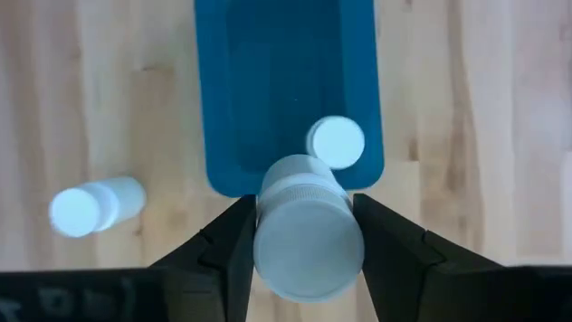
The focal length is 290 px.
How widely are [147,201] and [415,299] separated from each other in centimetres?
26.5

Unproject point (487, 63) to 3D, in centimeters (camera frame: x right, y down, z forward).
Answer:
(18.3, -8.8, 26.7)

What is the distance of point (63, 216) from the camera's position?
20.8 centimetres

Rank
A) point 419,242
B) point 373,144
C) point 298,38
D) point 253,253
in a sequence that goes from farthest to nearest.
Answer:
point 298,38 > point 373,144 > point 253,253 > point 419,242

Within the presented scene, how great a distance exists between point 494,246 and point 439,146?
11.0 centimetres

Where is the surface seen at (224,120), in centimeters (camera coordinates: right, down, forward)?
(-5.4, -3.6, 26.1)

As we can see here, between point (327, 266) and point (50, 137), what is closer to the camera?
point (327, 266)

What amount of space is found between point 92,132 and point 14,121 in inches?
2.96

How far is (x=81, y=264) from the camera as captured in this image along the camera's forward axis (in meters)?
0.280

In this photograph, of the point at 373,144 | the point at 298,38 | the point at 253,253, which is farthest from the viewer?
the point at 298,38

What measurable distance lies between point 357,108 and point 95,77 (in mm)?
243

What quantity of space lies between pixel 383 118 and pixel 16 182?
35.1 cm

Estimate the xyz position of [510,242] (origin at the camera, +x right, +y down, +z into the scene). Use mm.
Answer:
(212, 78, 278)

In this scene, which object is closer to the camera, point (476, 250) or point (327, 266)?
point (327, 266)

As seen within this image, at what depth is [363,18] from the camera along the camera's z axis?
0.860ft

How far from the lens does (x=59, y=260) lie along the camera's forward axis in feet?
0.919

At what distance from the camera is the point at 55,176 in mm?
274

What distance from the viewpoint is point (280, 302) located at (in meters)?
0.282

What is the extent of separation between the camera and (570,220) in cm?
27.6

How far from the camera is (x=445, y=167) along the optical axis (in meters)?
0.274

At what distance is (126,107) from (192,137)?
0.067 meters

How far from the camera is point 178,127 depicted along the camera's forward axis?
0.272 meters

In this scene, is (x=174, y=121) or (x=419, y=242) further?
(x=174, y=121)
